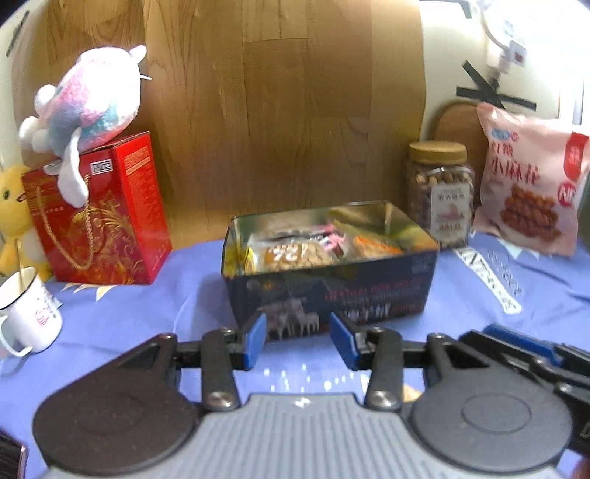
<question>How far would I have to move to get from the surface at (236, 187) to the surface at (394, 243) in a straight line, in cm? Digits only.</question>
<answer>24.9</answer>
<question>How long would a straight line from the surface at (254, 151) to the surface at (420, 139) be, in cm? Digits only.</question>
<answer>26.4</answer>
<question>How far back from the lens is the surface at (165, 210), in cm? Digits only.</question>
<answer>40.8</answer>
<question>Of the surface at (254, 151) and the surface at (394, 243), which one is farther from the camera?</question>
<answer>surface at (254, 151)</answer>
